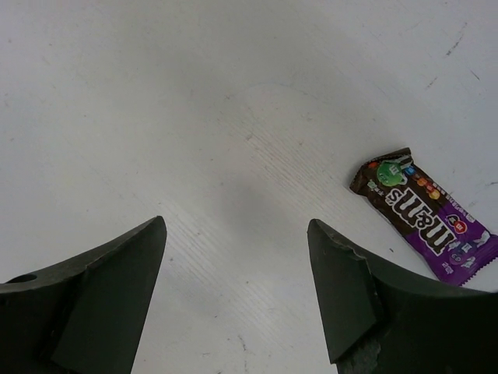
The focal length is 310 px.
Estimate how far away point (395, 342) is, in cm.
6.3
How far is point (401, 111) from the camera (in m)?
0.271
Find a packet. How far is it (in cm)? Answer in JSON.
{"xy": [455, 245], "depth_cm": 26.1}
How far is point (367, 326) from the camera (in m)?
0.076
